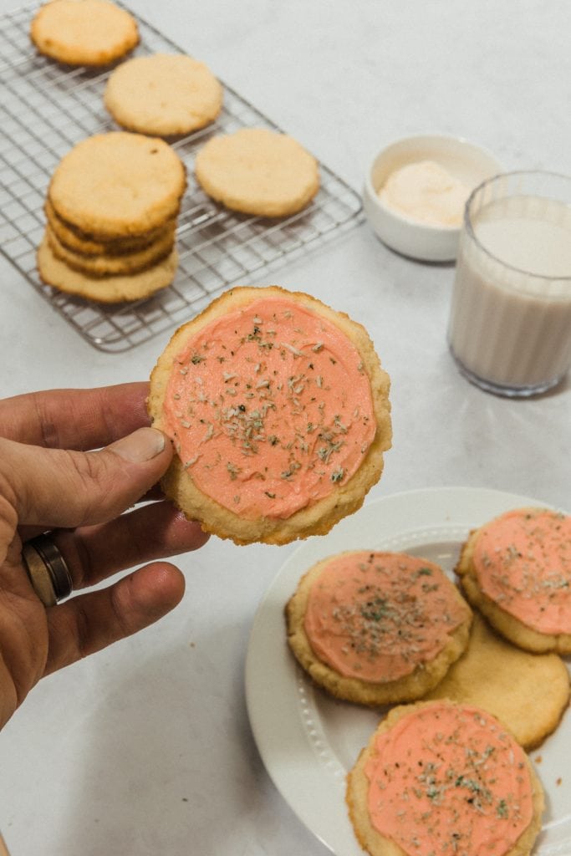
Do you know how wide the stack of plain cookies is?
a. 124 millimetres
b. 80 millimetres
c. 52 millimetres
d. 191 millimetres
b.
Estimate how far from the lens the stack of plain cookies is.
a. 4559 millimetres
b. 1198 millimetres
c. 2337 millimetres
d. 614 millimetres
d.
